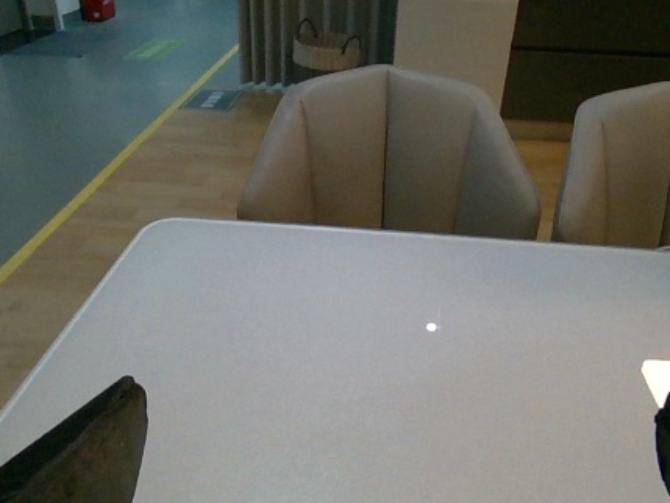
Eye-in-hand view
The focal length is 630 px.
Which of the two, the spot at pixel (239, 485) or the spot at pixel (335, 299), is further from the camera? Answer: The spot at pixel (335, 299).
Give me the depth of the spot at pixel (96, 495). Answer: Approximately 0.081 m.
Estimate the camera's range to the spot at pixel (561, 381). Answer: Approximately 0.607 m.
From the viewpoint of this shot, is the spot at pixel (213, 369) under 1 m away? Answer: Yes.
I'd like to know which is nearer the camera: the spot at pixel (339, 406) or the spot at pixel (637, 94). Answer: The spot at pixel (339, 406).
